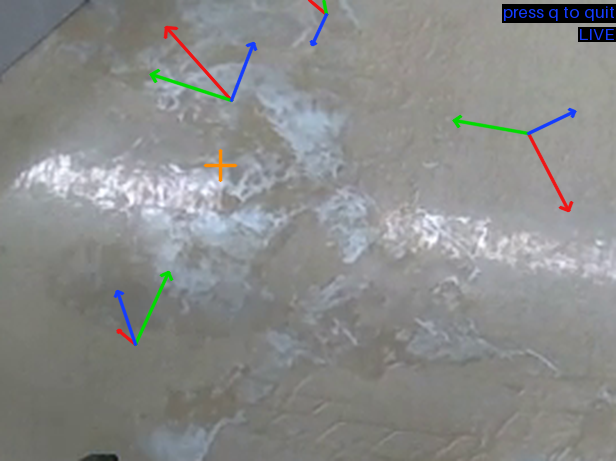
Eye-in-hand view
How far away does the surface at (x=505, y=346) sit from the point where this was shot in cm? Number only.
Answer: 25.6
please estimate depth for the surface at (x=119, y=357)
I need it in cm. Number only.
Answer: 27.0
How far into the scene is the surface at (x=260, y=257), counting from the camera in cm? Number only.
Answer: 26.8
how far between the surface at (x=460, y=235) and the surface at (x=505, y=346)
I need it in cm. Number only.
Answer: 3.5
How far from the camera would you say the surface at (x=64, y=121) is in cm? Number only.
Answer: 28.1
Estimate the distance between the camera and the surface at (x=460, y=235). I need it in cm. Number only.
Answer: 26.2
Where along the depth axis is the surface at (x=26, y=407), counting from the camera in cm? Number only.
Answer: 27.1
